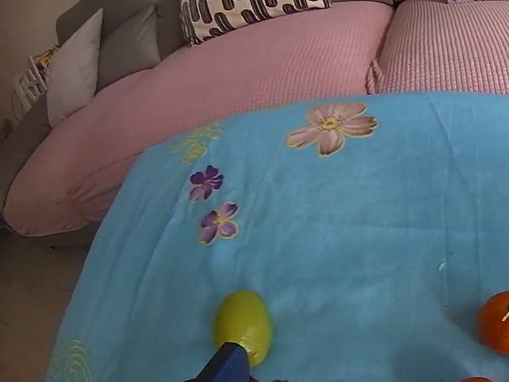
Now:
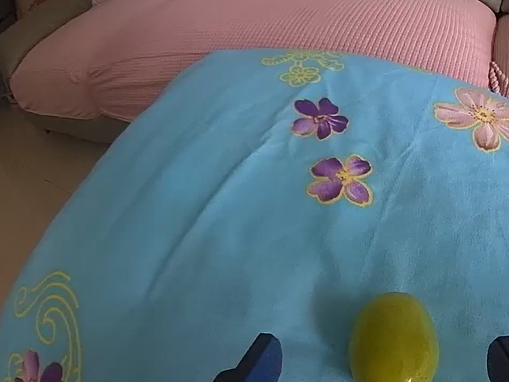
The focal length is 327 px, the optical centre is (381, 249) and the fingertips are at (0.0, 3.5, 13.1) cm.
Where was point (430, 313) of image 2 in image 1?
[268, 299]
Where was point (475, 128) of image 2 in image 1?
[320, 139]
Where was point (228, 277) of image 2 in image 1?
[161, 313]
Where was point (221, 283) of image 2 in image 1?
[158, 317]
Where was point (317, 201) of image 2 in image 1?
[204, 245]
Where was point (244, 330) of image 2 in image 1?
[170, 342]
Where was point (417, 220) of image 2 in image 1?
[266, 234]
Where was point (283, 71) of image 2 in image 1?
[183, 154]
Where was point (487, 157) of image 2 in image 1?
[328, 160]
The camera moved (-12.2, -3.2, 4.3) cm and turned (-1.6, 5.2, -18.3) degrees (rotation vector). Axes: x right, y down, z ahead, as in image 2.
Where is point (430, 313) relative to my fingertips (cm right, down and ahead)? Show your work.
Same point in image 1: (268, 299)
Lens distortion: small
Corrected for the turn = (268, 299) rotated by (1.6, -5.2, 18.3) degrees = (225, 247)
Shift in x = 225 - 430 = -205 px
Pixels from centre = 225 - 381 = -156 px
Depth = (focal length * move right - pixels from centre * move ahead) / shift = (327 * (-12.2) - (-156) * 4.3) / (-205) = (-3989.4 - (-670.8)) / (-205) = -3318.6 / (-205) = 16.2 cm
Right of the camera = (x - centre x) * depth / focal length = (430 - 381) * 16.2 / 327 = 2.4 cm
Down from the camera = (y - centre y) * depth / focal length = (313 - 249) * 16.2 / 327 = 3.2 cm
From the fingertips = (right, down, depth) - fingertips = (2.4, 3.2, 16.2) - (0.0, 3.5, 13.1) = (2.4, -0.3, 3.1) cm
Would the fingertips close on that exact spot? no
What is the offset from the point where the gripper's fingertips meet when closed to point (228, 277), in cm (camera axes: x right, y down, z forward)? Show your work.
Same point in image 1: (161, 313)
Lens distortion: too large to triangulate
Depth ~ 15.5 cm
Right of the camera ~ -7.9 cm
Down from the camera ~ 1.4 cm
From the fingertips = (right, down, depth) - fingertips = (-7.9, 1.4, 15.5) - (0.0, 3.5, 13.1) = (-7.9, -2.1, 2.4) cm
Would the fingertips close on that exact spot? no
